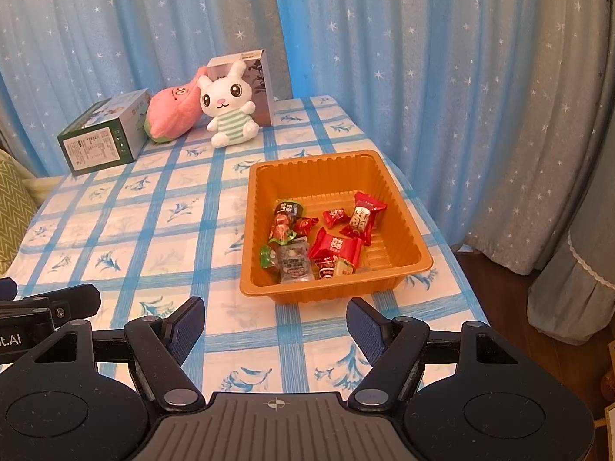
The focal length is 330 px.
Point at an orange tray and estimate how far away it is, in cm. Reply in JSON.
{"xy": [323, 182], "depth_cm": 55.3}
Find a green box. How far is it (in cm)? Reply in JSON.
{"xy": [108, 135], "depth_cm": 72.4}
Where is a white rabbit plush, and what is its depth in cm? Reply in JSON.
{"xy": [224, 98], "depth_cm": 68.6}
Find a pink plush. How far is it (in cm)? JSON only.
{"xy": [173, 112], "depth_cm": 77.0}
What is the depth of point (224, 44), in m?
0.846
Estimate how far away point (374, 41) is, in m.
0.804
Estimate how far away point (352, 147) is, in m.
0.669
